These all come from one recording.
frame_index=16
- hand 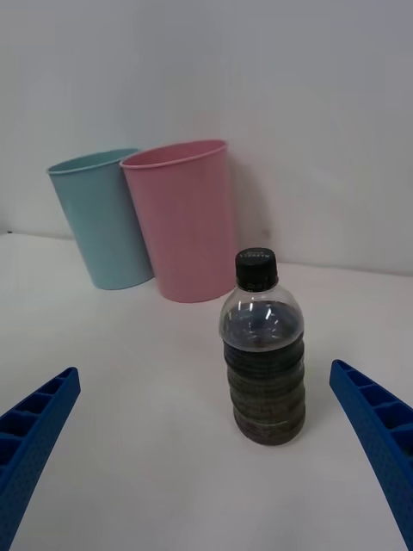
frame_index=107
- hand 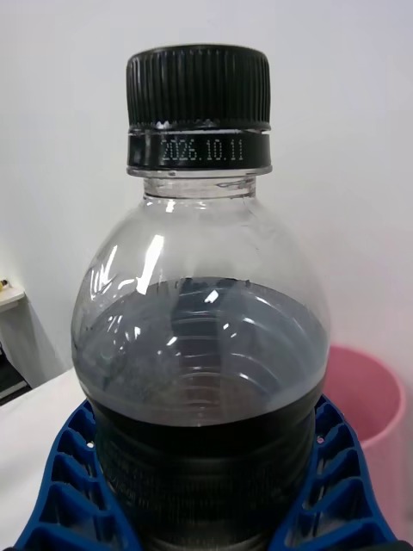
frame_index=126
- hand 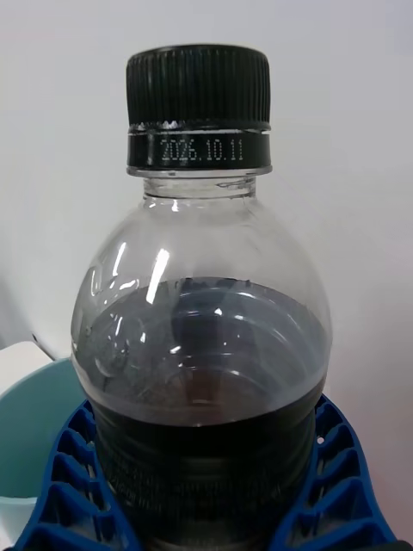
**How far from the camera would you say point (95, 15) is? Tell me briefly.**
Point (95, 15) sits 23.3 cm from the camera.

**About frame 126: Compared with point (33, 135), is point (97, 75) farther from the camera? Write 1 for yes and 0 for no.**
0

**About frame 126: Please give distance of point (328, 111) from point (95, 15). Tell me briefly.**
distance from point (328, 111) to point (95, 15) is roughly 18.6 cm

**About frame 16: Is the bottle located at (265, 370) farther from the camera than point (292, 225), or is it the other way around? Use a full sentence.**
Out of the bottle located at (265, 370) and point (292, 225), the one further from the camera is point (292, 225).

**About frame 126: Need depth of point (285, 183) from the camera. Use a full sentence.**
The estimated depth of point (285, 183) from the camera is 18.8 cm.

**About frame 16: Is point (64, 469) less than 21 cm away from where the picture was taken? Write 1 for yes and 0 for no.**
0

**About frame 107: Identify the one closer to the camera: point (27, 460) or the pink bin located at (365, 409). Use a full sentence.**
Of point (27, 460) and the pink bin located at (365, 409), the one in front from the camera's view is the pink bin located at (365, 409).

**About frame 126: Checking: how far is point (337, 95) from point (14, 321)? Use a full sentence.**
Measured in 3D, the distance from point (337, 95) to point (14, 321) is 87.2 cm.

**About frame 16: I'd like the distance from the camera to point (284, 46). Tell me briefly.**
Point (284, 46) sits 44.3 cm from the camera.

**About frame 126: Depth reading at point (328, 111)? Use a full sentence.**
By my estimate, point (328, 111) is 15.8 cm from the camera.

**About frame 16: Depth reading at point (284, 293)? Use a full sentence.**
By my estimate, point (284, 293) is 26.4 cm from the camera.

